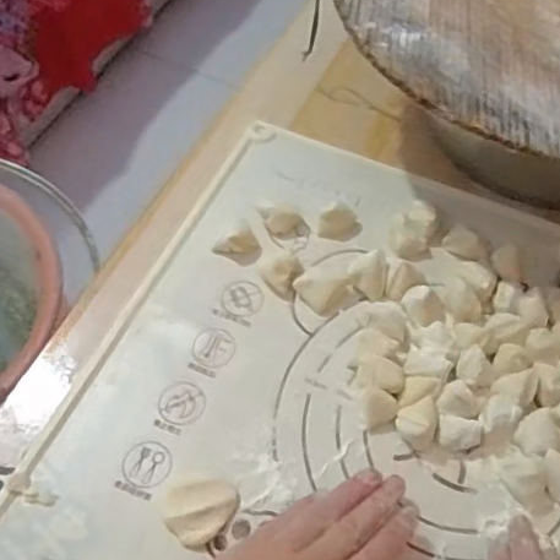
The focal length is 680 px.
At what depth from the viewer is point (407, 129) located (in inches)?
23.27

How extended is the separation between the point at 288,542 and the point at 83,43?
1138mm

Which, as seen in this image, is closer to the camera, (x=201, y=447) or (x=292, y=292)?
(x=201, y=447)

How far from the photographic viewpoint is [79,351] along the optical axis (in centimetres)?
45.9

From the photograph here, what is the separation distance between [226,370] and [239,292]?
0.063m

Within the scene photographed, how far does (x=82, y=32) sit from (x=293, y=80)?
0.789 m

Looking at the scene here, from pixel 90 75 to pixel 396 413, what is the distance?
1095mm

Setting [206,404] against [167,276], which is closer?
[206,404]

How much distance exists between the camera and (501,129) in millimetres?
406

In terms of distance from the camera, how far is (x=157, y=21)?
4.762 feet

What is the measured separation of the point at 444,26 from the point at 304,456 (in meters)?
0.294

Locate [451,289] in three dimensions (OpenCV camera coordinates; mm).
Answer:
(120, 8, 470)

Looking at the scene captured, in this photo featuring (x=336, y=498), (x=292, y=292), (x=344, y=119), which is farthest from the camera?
(x=344, y=119)

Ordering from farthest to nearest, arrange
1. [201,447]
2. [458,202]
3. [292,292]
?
[458,202], [292,292], [201,447]

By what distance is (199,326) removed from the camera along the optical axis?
1.550ft

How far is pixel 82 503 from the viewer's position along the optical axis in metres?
0.403

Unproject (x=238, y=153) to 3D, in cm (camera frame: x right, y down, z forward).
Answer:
(-3.2, -10.1, 56.5)

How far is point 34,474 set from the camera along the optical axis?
1.350 feet

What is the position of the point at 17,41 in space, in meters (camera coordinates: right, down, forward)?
(-0.400, -0.364, 1.107)

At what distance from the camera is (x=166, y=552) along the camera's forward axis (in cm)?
38.5

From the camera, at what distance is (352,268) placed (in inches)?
18.85

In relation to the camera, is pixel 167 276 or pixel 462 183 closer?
pixel 167 276

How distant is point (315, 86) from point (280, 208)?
15.4 cm
